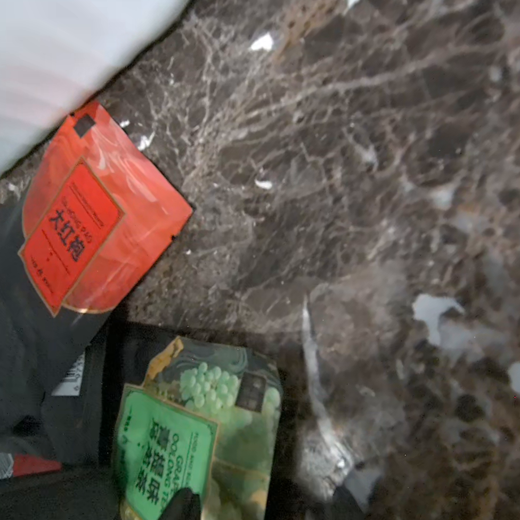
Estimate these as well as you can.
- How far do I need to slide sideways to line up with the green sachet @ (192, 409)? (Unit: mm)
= 20 to the left
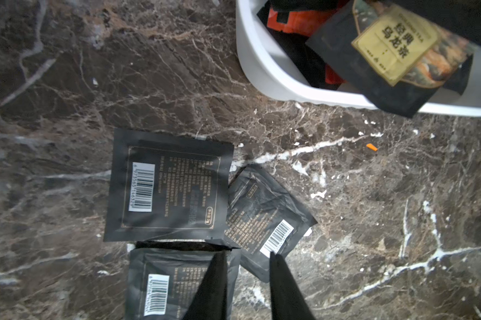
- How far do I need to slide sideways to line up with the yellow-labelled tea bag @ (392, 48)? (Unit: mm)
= 91 to the right
